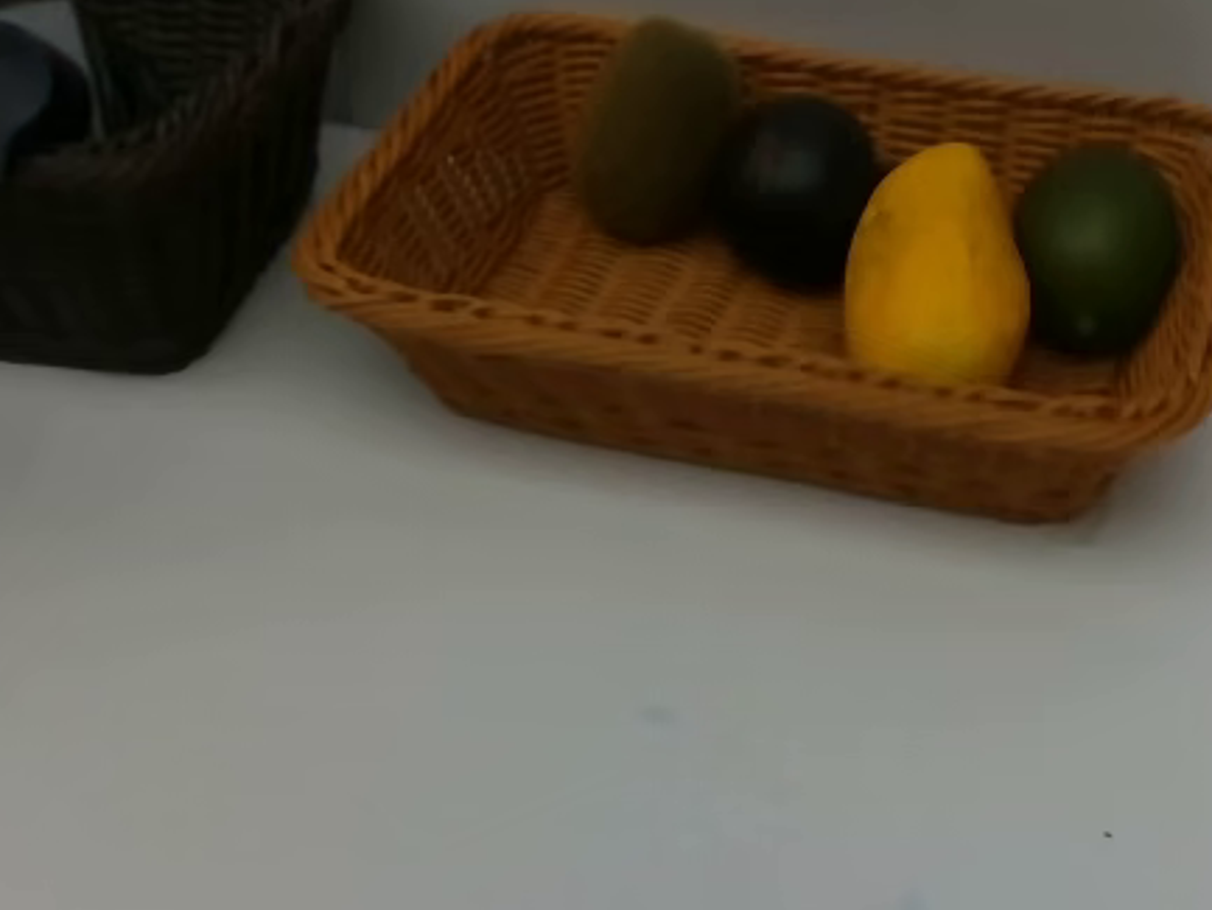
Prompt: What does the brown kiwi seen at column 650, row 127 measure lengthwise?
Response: 8.0 centimetres

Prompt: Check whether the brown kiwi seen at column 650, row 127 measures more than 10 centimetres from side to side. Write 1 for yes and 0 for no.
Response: 0

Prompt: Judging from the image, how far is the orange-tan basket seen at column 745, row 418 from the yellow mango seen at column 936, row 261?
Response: 8.1 centimetres

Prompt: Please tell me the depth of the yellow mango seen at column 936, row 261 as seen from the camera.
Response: 55.9 centimetres

